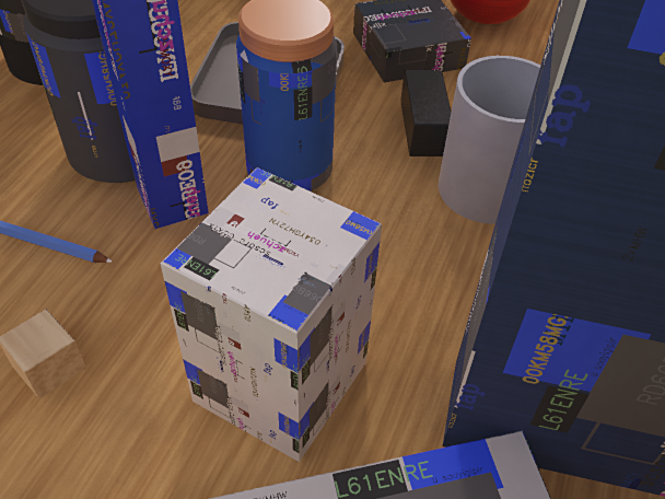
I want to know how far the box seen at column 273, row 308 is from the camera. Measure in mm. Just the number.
316
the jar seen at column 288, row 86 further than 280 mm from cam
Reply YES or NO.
YES.
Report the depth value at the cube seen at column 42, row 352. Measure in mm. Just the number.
409
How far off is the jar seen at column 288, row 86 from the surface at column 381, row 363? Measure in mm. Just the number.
178
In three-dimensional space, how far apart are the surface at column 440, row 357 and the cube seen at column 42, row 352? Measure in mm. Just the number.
226
